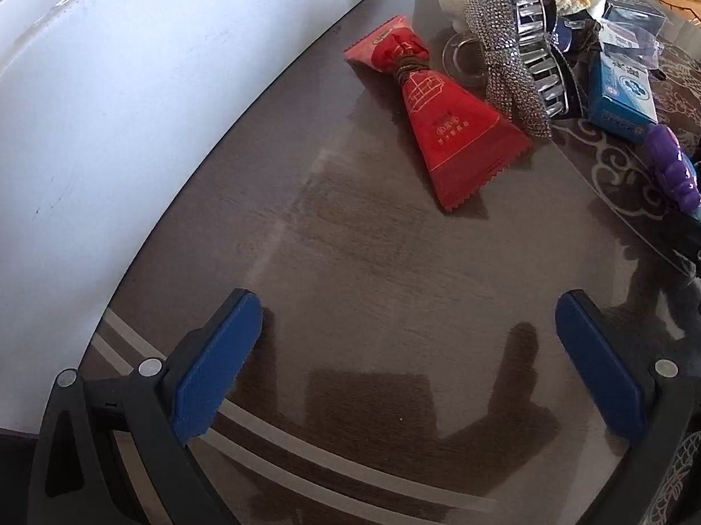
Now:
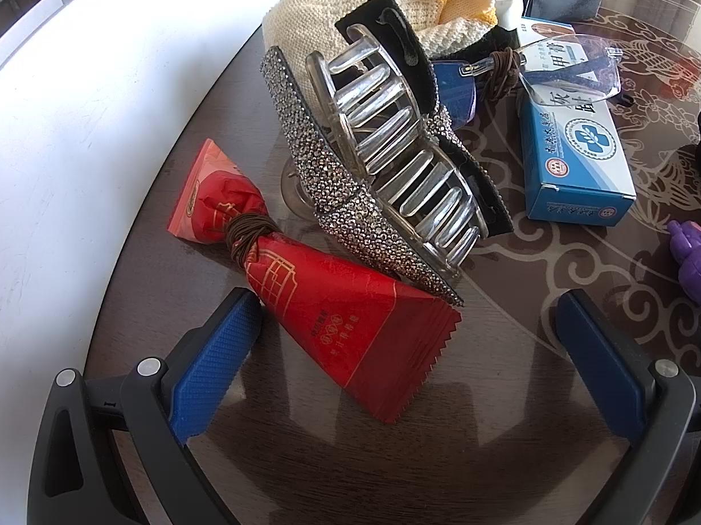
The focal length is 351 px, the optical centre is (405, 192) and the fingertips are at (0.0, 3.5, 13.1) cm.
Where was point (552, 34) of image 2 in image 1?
[620, 34]
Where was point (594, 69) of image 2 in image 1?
[643, 54]
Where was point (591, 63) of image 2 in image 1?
[642, 50]
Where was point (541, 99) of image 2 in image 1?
[606, 59]
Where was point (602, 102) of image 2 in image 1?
[645, 73]
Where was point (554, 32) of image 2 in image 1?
[622, 33]
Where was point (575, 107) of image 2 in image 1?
[627, 71]
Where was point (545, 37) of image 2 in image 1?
[615, 32]
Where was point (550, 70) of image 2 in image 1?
[615, 45]
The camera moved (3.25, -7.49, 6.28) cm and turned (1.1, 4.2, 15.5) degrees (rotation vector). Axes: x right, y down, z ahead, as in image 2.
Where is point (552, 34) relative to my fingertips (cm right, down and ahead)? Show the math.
Match in image 1: (620, 34)
Lens distortion: too large to triangulate
Depth ≈ 18.2 cm
Right of the camera ≈ 8.8 cm
Down from the camera ≈ -9.5 cm
Offset = (right, down, depth) - fingertips = (8.8, -9.5, 18.2) - (0.0, 3.5, 13.1) = (8.8, -13.0, 5.1) cm
Between the fingers? no
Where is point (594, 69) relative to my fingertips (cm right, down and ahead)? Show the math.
Match in image 1: (643, 54)
Lens distortion: too large to triangulate
Depth ≈ 13.6 cm
Right of the camera ≈ 8.6 cm
Down from the camera ≈ -5.6 cm
Offset = (right, down, depth) - fingertips = (8.6, -5.6, 13.6) - (0.0, 3.5, 13.1) = (8.6, -9.1, 0.5) cm
Between the fingers? no
